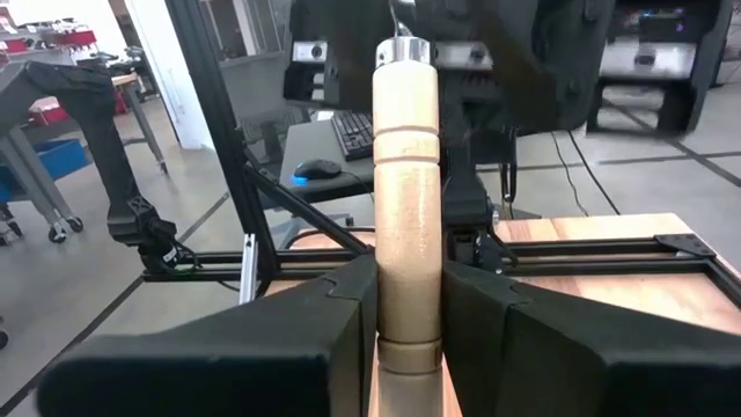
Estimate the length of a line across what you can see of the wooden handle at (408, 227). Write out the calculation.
Physical size ~ 1.7 cm
Edge pixels: (376, 228), (442, 227)
Apparent size = sqrt((442 - 376)**2 + (228 - 227)**2) = 66 px
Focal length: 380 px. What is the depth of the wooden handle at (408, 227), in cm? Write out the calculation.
Depth = focal length * physical size / apparent size = 380 * 1.7 / 66 = 9.8 cm
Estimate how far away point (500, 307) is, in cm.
6.5
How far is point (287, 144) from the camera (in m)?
1.211
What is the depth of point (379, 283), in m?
0.097
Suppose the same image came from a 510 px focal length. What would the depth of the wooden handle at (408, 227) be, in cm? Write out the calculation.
Depth = focal length * physical size / apparent size = 510 * 1.7 / 66 = 13.1 cm
